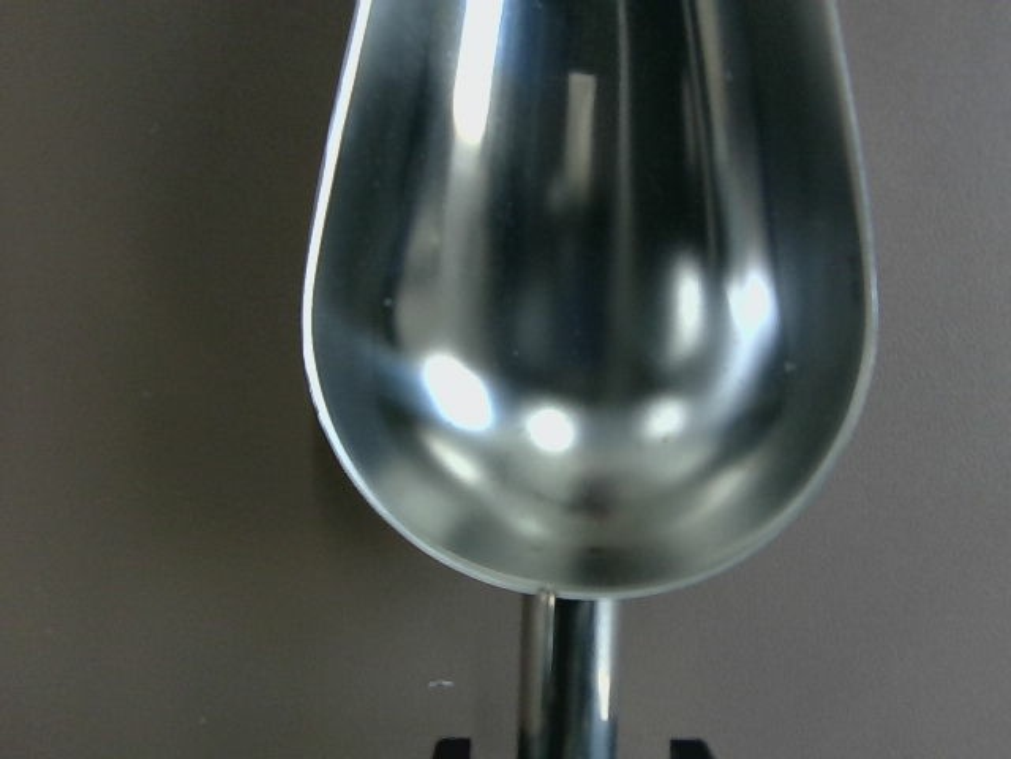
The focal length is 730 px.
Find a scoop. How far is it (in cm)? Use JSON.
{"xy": [588, 309], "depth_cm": 14.7}
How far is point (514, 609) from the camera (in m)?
0.17
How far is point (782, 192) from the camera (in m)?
0.15
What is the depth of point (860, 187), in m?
0.15
